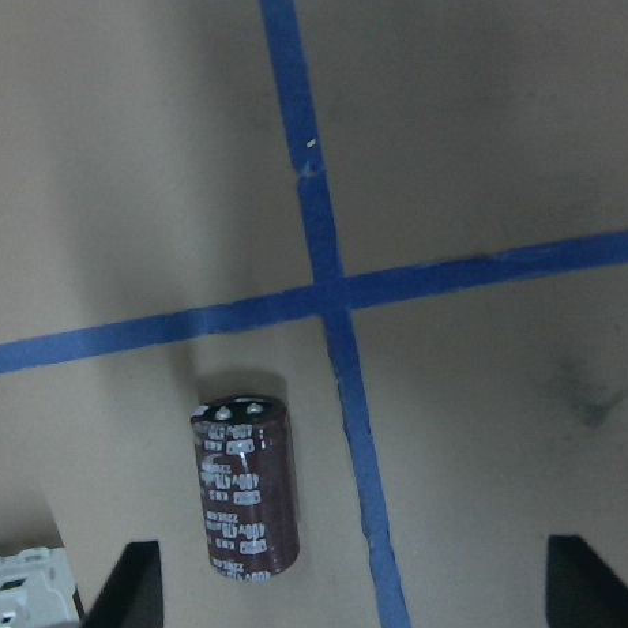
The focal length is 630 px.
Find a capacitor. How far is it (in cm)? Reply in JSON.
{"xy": [245, 485], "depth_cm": 18.8}
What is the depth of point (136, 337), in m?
0.21
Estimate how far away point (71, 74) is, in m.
0.19
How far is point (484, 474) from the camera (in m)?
0.21
